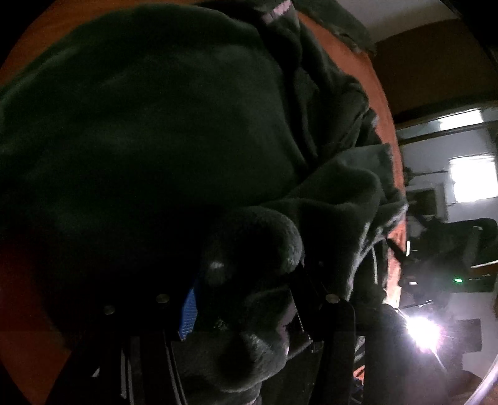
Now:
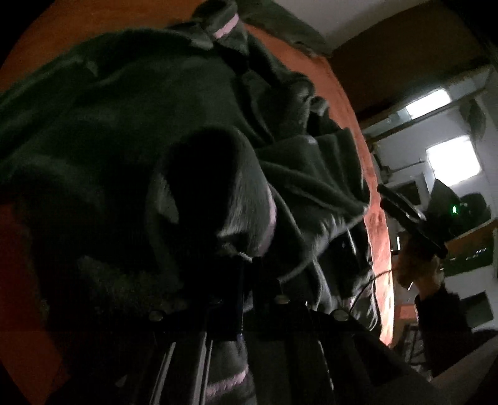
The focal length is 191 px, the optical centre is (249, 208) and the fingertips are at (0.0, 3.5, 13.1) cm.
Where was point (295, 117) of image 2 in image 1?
[344, 138]
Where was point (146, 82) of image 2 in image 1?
[172, 83]
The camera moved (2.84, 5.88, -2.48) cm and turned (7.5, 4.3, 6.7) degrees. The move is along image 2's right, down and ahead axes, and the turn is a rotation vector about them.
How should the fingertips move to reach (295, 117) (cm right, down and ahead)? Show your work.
Match in image 1: (344, 138)
Lens distortion: large, but it has little effect on this depth
Corrected for the turn = (344, 138) rotated by (-7.5, -4.3, -6.7) degrees = (317, 158)
Shift in y = 158 − 117 = 41 px
Pixels from centre = 158 − 208 = -50 px
Depth = (focal length × move down − pixels from centre × move ahead) ÷ shift = (191 × 5.88 − (-50) × (-2.48)) ÷ 41 = (1123.08 − 124) ÷ 41 = 999.08 ÷ 41 = 24.4 cm
Right of the camera ≈ 6.5 cm
Down from the camera ≈ -13.0 cm
Offset = (right, down, depth) − fingertips = (6.5, -13.0, 24.4) − (0.0, 3.5, 13.1) = (6.5, -16.5, 11.3) cm
Would the fingertips close on that exact spot? no
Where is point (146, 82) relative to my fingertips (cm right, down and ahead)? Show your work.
Match in image 1: (172, 83)
Lens distortion: too large to triangulate
Estimated depth ≈ 14.9 cm
Right of the camera ≈ -11.0 cm
Down from the camera ≈ -13.6 cm
Offset = (right, down, depth) − fingertips = (-11.0, -13.6, 14.9) − (0.0, 3.5, 13.1) = (-11.0, -17.1, 1.8) cm
Would the fingertips close on that exact spot? no
